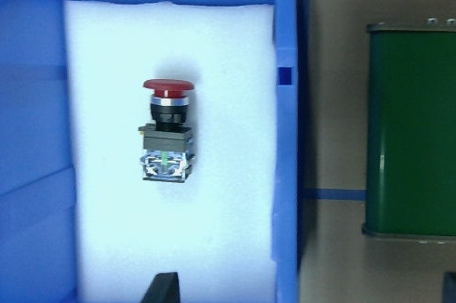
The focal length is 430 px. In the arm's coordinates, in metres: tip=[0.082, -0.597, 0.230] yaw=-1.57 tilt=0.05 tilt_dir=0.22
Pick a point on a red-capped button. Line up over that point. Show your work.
Red-capped button: at (166, 87)
Where the gripper would land: (300, 173)
Offset right in the image ≈ -0.100 m
Offset up in the image ≈ 0.077 m
Image right, in the arm's axes = (cos(yaw), sin(yaw)) = (cos(-1.57), sin(-1.57)) = (0.001, -1.000)
Image up, in the arm's axes = (-sin(yaw), cos(yaw)) = (1.000, 0.001)
Move = offset right · image right + offset up · image up = -0.100 · (0.001, -1.000) + 0.077 · (1.000, 0.001) = (0.077, 0.100) m
Target = tip + move = (0.082, -0.597) + (0.077, 0.100) = (0.159, -0.497) m
Distance to move = √(0.077² + 0.100²) = 0.126 m
Already lined up (within 0.02 m)? 0.126 ≥ 0.02, so no
